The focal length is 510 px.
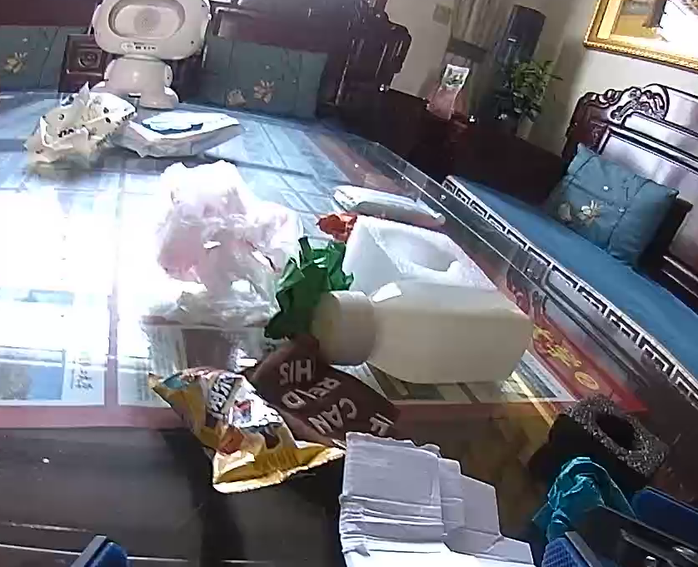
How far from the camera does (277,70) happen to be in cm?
207.3

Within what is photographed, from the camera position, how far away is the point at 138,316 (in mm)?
281

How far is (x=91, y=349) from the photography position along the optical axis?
0.241 metres

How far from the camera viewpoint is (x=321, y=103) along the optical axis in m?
2.243

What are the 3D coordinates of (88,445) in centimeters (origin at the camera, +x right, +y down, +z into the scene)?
(-10.7, 6.2, 18.3)

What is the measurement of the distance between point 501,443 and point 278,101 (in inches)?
81.31

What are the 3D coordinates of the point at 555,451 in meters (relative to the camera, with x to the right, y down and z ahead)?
(0.123, 0.094, 0.273)

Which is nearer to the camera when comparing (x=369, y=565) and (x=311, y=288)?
(x=369, y=565)

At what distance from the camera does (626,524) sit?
159 mm

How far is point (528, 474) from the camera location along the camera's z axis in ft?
0.831

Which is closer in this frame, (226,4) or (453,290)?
(453,290)

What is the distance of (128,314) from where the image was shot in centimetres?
28.0

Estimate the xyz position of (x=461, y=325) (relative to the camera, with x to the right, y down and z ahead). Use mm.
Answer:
(65, 23, 290)

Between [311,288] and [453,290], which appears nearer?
[311,288]

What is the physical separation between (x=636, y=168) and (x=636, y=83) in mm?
415

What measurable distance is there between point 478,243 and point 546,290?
12.7 centimetres

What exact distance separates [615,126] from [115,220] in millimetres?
1980

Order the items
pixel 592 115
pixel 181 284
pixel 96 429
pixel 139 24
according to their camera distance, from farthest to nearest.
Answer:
pixel 592 115, pixel 139 24, pixel 181 284, pixel 96 429

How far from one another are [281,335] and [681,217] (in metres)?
1.682

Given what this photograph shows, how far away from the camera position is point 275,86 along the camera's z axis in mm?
2084

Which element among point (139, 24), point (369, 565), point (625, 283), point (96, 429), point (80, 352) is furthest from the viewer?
point (625, 283)

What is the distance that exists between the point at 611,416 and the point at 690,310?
1350mm

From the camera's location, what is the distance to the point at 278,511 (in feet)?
0.605
